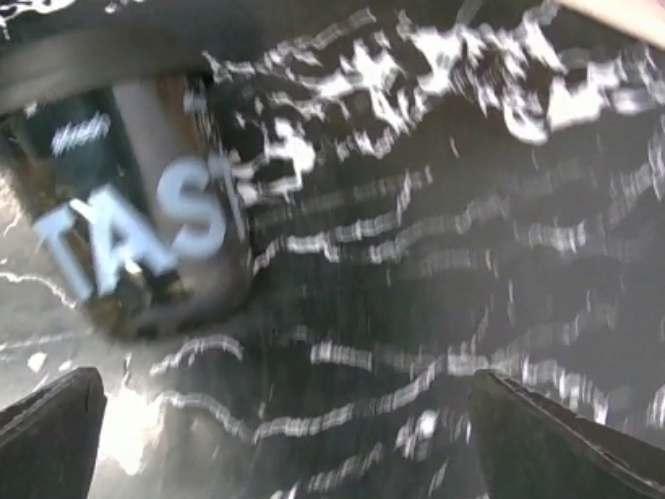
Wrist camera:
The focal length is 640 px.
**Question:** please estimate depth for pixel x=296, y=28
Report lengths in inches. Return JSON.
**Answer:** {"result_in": 12.0}

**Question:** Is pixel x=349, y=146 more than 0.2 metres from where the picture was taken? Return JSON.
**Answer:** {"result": true}

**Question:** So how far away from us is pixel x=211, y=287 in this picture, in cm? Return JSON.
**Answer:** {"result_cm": 22.7}

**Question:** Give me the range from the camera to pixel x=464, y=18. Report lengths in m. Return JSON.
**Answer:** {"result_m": 0.316}

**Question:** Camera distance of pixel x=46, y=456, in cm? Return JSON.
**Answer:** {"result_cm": 10.9}

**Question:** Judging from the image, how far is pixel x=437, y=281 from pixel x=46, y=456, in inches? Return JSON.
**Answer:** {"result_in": 8.3}

